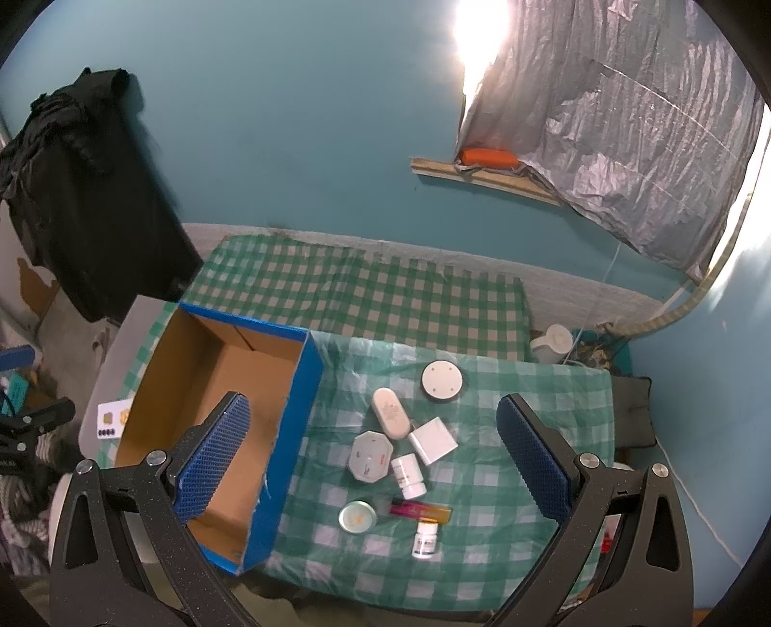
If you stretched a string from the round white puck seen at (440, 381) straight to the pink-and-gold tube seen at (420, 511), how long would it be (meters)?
~0.183 m
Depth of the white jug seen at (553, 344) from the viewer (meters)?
~0.925 m
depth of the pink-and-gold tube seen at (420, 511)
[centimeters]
~31.5 cm
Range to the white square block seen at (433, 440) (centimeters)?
~35.5 cm
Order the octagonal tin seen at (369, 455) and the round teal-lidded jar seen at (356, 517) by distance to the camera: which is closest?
the round teal-lidded jar
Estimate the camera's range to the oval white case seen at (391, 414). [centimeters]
~37.6 cm
